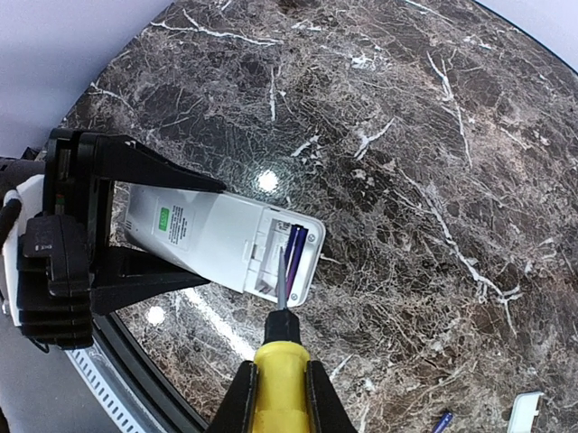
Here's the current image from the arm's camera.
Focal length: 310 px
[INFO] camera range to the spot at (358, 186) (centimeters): 32.6
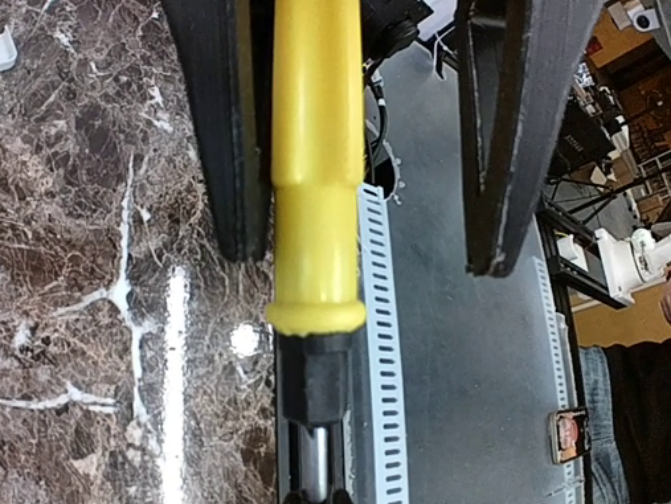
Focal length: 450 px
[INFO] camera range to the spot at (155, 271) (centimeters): 27.3
